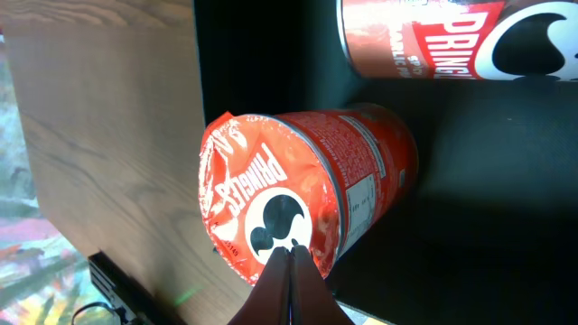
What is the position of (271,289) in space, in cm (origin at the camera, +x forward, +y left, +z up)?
(6.5, 0.3, -2.9)

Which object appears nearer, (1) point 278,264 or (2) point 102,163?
(1) point 278,264

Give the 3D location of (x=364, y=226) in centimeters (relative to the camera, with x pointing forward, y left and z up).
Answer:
(11.2, -3.0, -2.5)

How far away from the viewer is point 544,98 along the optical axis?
0.130m

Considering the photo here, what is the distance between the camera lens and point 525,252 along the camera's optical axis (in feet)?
0.479

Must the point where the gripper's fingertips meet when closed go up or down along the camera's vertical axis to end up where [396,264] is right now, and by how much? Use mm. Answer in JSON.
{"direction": "down", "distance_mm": 20}

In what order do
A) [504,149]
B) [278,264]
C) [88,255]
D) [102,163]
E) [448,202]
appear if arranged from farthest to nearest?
[88,255] > [102,163] > [448,202] > [504,149] > [278,264]

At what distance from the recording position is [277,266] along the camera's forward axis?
0.250 ft

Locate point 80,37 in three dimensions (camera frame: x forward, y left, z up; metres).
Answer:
(0.396, 0.281, 0.169)

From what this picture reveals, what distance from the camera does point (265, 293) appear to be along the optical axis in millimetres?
63

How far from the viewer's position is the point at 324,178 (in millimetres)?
92

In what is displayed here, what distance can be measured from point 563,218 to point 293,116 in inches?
5.36

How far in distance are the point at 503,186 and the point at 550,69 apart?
0.073 metres

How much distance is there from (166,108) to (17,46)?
500mm

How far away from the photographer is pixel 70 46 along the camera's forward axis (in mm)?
420

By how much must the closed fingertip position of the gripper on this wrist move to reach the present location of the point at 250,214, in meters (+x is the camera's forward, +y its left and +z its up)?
(0.016, 0.013, 0.015)

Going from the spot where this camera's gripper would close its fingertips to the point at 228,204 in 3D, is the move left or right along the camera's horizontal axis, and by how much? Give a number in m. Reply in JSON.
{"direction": "left", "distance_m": 0.022}

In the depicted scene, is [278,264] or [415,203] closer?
[278,264]

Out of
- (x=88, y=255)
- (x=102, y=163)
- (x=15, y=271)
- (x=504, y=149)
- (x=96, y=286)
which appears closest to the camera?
(x=504, y=149)

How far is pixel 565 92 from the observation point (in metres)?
0.126

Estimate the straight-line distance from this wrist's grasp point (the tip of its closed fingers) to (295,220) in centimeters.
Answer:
1.6

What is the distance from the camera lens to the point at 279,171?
0.100 meters

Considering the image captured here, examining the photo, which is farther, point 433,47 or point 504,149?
point 504,149

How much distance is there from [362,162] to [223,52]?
9.7 cm

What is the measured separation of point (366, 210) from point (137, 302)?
458 mm

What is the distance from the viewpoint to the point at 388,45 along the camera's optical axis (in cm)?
10.8

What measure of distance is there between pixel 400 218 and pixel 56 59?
557 mm
